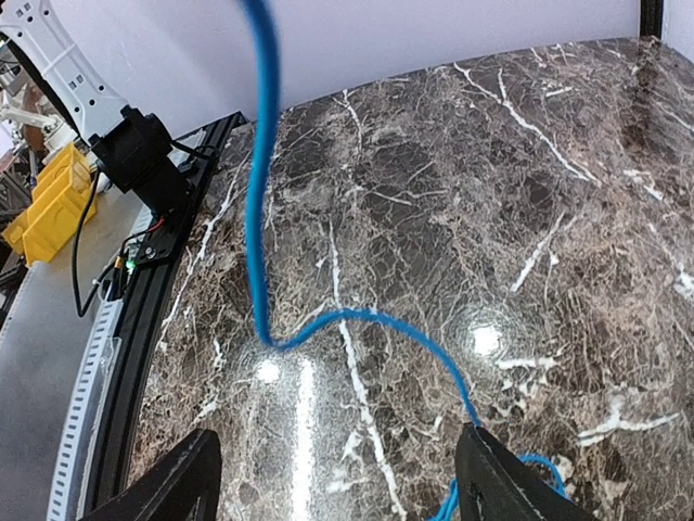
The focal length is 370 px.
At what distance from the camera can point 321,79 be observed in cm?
53.2

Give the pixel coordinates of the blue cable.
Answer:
(358, 314)

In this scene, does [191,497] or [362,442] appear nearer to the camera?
[191,497]

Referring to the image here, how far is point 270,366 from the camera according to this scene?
0.896 ft

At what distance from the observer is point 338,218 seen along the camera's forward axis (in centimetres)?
34.0

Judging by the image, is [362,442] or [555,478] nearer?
[555,478]

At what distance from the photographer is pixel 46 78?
263 mm

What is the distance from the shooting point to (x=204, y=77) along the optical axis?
1.759 ft

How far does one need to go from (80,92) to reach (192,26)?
0.26 metres

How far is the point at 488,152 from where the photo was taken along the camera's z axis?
1.065 ft

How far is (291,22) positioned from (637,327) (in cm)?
54.2

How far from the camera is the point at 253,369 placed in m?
0.28

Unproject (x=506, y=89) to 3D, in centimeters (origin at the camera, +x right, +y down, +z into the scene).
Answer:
(20.0, -20.1, 37.4)

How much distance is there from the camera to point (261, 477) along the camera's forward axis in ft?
0.73

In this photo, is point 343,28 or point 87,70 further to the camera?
point 343,28

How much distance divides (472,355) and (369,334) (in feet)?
0.24

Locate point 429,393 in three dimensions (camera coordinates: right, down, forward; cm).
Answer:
(5.9, 8.3, 22.0)

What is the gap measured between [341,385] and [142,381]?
0.660ft
